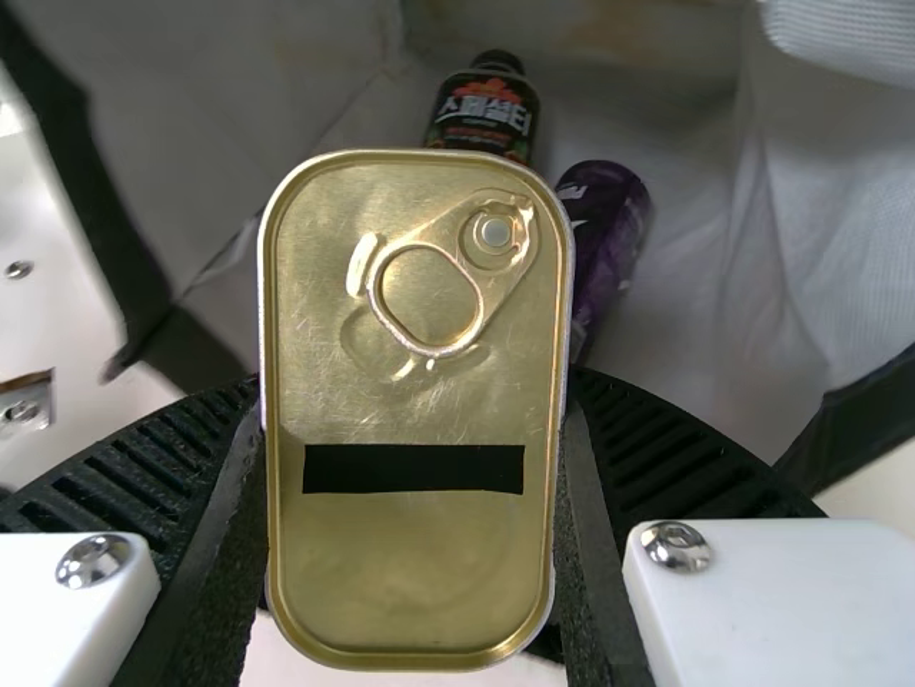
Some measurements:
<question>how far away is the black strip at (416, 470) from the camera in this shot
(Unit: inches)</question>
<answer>3.9 in.</answer>
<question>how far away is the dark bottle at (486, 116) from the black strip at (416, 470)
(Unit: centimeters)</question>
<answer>26.1 cm.</answer>
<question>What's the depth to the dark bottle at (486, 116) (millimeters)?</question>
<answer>313 mm.</answer>
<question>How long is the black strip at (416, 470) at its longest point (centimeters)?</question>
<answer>3.9 cm.</answer>
